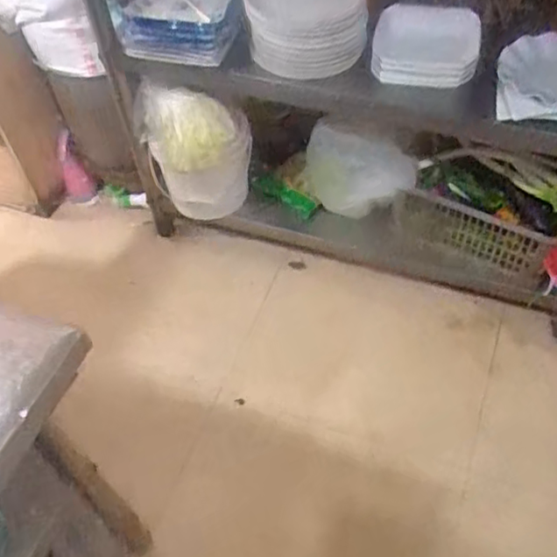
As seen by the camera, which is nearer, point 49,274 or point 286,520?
point 286,520

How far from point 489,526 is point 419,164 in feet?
2.79

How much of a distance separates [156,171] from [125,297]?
330mm

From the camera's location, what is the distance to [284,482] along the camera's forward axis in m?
1.48

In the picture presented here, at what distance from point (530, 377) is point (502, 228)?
1.260 ft

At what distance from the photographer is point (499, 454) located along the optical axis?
1482 millimetres

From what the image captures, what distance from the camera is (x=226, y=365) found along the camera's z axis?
1.62m

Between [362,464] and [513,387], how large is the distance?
43.6 centimetres

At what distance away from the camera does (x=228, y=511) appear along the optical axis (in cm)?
143.9

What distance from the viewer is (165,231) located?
1862mm

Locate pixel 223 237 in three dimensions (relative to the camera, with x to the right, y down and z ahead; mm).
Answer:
(-152, -113, 1782)

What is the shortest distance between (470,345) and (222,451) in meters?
0.68

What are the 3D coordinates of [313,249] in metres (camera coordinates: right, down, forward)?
(0.095, -0.080, 1.742)

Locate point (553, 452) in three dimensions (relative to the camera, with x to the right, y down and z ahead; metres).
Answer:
(0.652, 0.413, 1.486)

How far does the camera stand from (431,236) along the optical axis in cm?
159.0

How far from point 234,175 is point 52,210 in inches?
29.87

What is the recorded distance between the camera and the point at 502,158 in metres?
1.49

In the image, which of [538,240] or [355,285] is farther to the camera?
[355,285]

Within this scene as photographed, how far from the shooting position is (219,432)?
1536mm

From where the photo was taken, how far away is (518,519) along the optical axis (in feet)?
4.49

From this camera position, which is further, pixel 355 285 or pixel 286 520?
pixel 355 285
